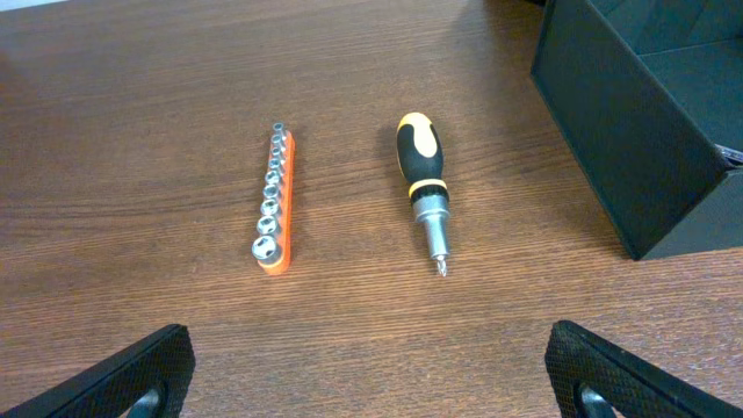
required lateral move for the yellow-and-black screwdriver seen at (419, 145)	right
the yellow-and-black screwdriver seen at (419, 145) vertical offset from gripper line, gripper frame (m; use signs: + is down)	-0.001
